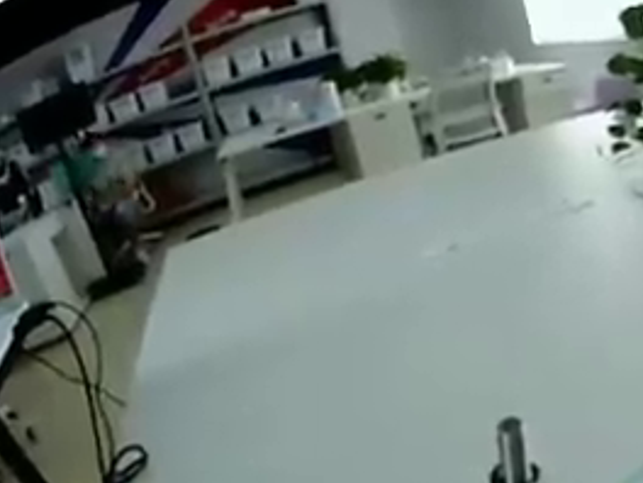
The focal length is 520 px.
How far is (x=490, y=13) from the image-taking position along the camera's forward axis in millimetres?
4404

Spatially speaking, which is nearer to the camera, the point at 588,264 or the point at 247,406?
the point at 247,406

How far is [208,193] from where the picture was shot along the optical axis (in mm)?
5397

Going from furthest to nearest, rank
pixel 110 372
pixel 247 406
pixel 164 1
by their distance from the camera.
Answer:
pixel 164 1 → pixel 110 372 → pixel 247 406

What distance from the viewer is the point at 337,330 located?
625 mm

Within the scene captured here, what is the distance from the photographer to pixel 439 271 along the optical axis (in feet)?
2.270

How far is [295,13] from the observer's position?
5.177 meters

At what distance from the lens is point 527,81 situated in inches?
121.79

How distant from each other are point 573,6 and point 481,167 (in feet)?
10.216

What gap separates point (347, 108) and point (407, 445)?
3.185 m

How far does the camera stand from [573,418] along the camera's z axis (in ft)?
1.187

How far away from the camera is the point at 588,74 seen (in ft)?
11.165

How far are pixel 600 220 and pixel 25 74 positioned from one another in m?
5.970

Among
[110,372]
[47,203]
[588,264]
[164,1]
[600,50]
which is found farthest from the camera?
[164,1]

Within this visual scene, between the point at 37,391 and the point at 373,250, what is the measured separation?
9.057ft

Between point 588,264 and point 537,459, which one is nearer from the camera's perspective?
point 537,459

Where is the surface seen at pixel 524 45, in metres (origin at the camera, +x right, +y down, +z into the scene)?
(1.736, -1.775, 4.062)

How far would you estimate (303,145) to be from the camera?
17.630 feet

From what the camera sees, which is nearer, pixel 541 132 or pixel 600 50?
pixel 541 132

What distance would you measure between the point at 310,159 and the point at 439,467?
513.2 cm

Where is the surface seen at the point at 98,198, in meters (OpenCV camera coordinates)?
(-1.939, -0.408, 4.189)

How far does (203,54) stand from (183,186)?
4.694 feet

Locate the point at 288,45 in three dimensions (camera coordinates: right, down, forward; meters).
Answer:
(-0.374, -2.099, 5.225)
